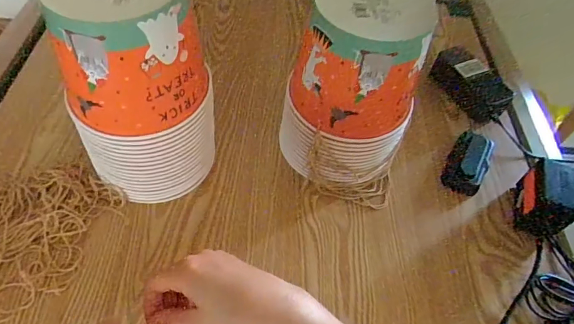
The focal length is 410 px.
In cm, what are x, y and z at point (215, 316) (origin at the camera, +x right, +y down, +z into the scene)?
(-5.5, 11.7, 31.4)

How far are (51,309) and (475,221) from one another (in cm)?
53.4

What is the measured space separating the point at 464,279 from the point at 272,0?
585 millimetres

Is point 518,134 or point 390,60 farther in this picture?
point 518,134

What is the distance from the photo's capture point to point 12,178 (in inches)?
20.41

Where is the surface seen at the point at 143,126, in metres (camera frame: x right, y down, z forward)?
(-0.148, -0.037, 0.418)

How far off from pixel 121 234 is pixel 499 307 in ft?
1.496

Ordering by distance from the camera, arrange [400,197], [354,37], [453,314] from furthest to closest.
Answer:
[400,197], [453,314], [354,37]

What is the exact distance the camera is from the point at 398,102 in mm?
477

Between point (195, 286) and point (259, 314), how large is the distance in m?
0.055

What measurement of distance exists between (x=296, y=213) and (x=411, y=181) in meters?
0.174

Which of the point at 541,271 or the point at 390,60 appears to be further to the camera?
the point at 541,271

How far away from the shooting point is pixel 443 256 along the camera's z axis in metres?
0.539

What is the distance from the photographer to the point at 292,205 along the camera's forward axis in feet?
1.818

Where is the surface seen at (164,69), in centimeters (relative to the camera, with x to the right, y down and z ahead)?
(-11.7, -8.8, 38.6)

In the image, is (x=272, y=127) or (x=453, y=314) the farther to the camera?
(x=272, y=127)

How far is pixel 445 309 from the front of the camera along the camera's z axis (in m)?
0.491

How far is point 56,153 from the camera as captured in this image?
22.02 inches

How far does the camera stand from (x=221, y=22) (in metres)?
0.763

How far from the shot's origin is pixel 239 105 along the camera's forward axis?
65.2cm

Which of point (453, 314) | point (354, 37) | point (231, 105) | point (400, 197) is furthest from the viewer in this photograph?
point (231, 105)

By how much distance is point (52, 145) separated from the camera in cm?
56.7
